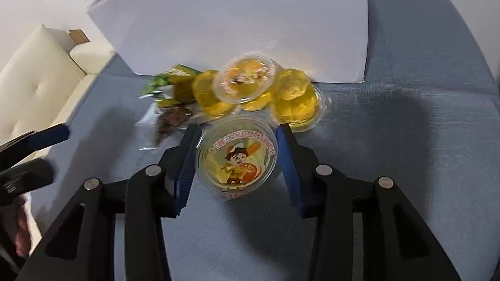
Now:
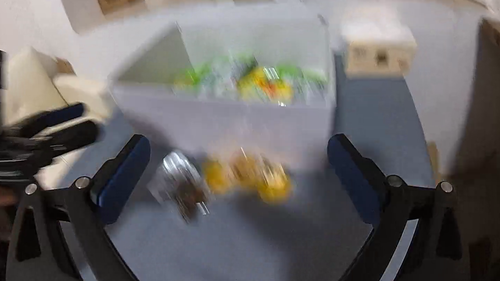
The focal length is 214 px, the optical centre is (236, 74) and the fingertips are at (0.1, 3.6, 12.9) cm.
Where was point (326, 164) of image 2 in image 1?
[364, 71]
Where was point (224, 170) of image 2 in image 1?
[218, 80]
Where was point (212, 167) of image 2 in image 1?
[204, 78]
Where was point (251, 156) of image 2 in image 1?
[257, 60]
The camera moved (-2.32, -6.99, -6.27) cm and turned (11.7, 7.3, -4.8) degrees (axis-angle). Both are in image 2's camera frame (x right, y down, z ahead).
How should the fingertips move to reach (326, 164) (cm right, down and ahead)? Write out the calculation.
Same point in image 1: (364, 71)
Lens distortion: too large to triangulate
Depth: about 22.5 cm
Right of the camera: about 10.8 cm
Down from the camera: about 10.9 cm
From the fingertips = (right, down, depth) - fingertips = (10.8, 10.9, 22.5) - (0.1, 3.6, 12.9) = (10.7, 7.3, 9.6) cm
If I closed now, would that point be between the fingertips? no
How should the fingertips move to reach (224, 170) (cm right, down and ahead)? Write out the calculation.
Same point in image 1: (218, 80)
Lens distortion: too large to triangulate
Depth: about 22.1 cm
Right of the camera: about -1.4 cm
Down from the camera: about 10.7 cm
From the fingertips = (right, down, depth) - fingertips = (-1.4, 10.7, 22.1) - (0.1, 3.6, 12.9) = (-1.5, 7.1, 9.2) cm
If I closed now, would that point be between the fingertips? no
